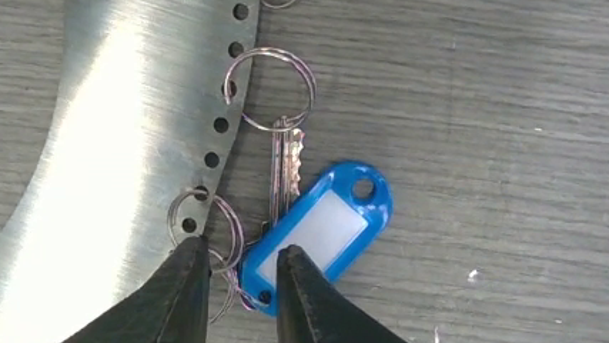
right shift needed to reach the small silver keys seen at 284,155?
yes
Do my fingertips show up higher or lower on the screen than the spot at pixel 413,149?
lower
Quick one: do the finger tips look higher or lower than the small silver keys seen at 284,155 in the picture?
lower
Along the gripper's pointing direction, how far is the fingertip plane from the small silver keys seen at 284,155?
29 millimeters
